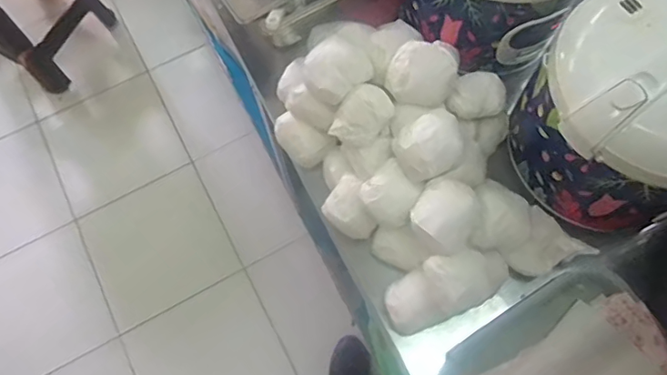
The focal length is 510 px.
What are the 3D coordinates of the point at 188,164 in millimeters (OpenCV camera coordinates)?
(-473, -76, 1691)

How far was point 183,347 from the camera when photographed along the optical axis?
60.37 inches

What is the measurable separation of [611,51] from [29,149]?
5.772ft

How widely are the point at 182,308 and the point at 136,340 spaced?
6.03 inches

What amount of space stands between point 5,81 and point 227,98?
0.774 m

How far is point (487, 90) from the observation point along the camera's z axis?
0.675 meters

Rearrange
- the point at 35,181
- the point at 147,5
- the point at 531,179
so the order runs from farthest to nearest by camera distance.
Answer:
the point at 147,5
the point at 35,181
the point at 531,179

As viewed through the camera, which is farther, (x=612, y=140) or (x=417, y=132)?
(x=417, y=132)

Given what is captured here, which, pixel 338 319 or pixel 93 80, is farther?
pixel 93 80

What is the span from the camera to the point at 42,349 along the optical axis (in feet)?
4.999

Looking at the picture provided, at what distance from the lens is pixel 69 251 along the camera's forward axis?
160.4cm

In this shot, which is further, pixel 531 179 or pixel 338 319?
pixel 338 319

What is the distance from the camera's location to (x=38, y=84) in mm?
1790

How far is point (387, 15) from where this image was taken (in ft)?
2.658

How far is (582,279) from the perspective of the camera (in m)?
0.664

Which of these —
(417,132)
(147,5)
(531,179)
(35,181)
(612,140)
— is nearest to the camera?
(612,140)

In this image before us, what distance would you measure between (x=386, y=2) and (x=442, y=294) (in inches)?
18.35

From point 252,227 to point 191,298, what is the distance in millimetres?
293

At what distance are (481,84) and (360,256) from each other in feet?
0.928

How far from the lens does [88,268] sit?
62.29 inches

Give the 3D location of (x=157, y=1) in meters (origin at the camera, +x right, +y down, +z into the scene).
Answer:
(-0.652, -0.692, 1.916)

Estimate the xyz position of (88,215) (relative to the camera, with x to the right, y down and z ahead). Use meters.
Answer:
(-0.772, 0.087, 1.638)

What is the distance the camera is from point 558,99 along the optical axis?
0.549 metres
